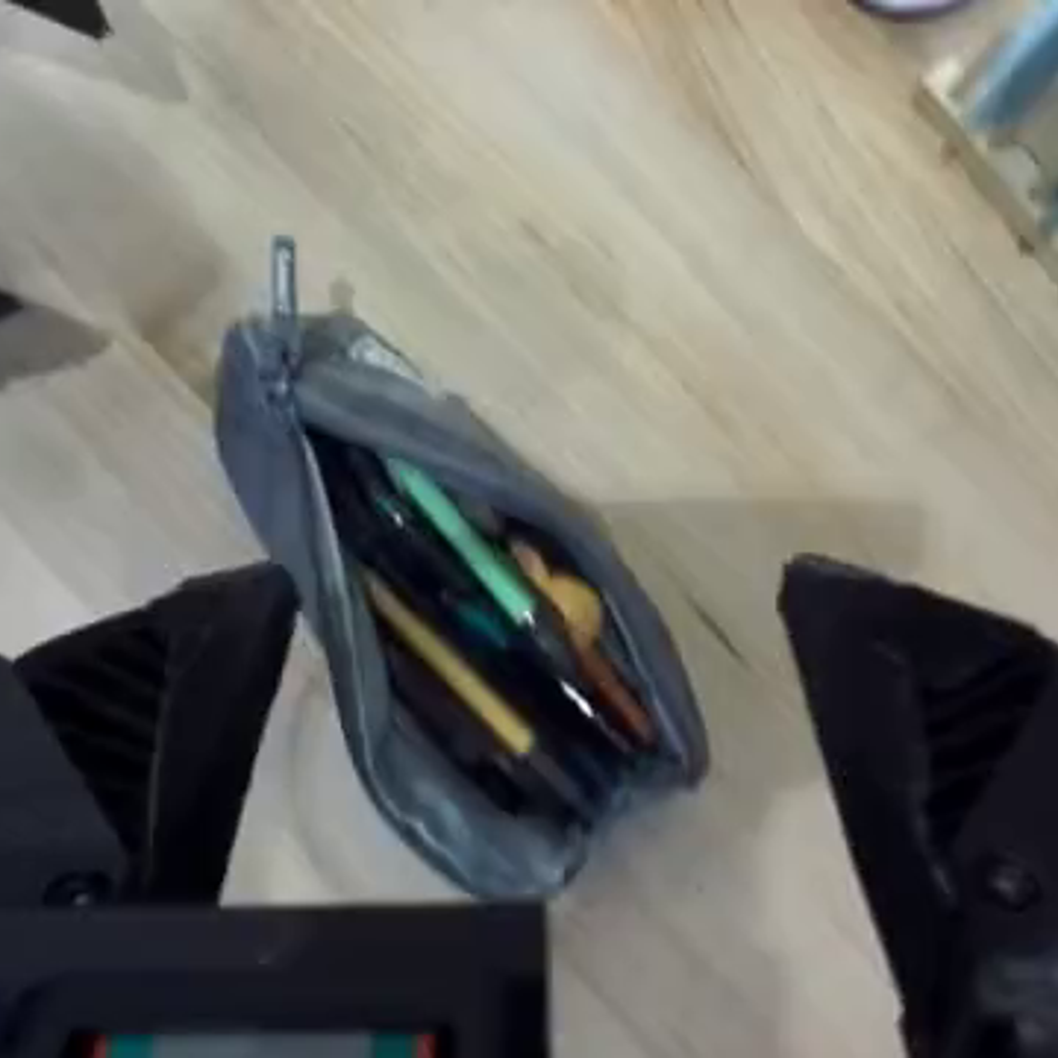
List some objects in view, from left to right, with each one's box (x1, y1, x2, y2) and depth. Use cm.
gray pencil case: [217, 312, 708, 899], 34.5 cm
yellow pencil: [361, 570, 538, 758], 39.2 cm
green pen: [385, 456, 538, 629], 38.8 cm

